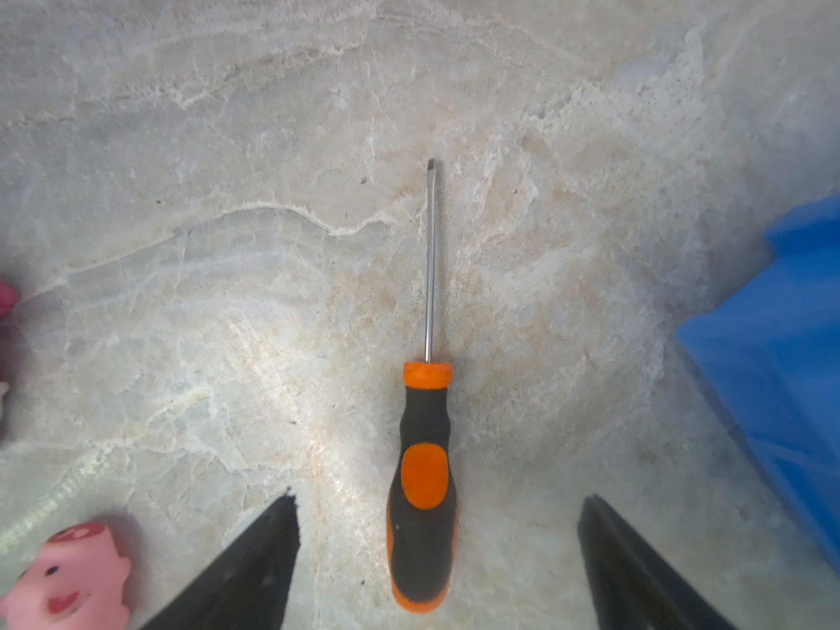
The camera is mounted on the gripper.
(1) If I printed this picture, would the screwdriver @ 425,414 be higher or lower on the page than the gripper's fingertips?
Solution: higher
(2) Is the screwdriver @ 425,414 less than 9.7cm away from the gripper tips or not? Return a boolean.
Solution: true
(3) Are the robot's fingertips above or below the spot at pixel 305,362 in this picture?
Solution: below
